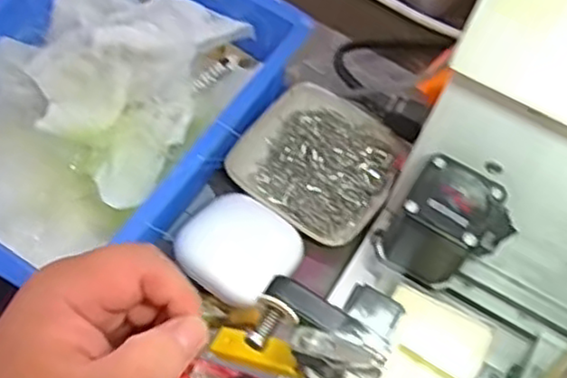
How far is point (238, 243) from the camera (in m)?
0.418
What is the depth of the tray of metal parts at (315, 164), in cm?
45.7
